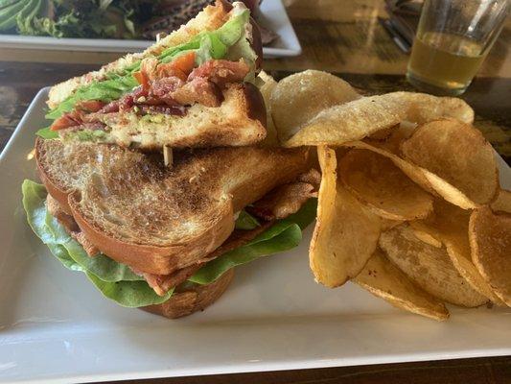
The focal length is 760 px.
the sandwich half at <167, 216> or the potato chip at <366, 117> larger - the sandwich half
the pile of potato chips at <400, 194> physical width - 10.7 cm
the pale yellow beverage at <445, 60>_width - 5.7 cm
farther of the pale yellow beverage at <445, 60> and the pile of potato chips at <400, 194> - the pale yellow beverage
